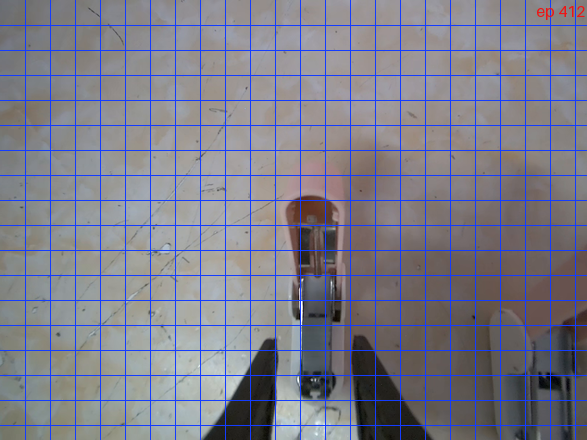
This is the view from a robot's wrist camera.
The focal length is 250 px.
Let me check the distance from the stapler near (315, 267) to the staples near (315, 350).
0.039 m
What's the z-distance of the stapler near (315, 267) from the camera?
0.114 m
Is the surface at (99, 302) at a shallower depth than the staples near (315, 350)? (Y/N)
N
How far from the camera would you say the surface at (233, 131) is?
0.163 m
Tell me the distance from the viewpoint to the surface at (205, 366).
0.144 m
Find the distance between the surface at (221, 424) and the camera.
0.061 m
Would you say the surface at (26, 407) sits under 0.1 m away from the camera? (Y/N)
N
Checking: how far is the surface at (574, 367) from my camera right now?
0.097 m
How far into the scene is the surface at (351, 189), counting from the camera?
0.145 m
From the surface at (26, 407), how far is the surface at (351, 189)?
0.223 m
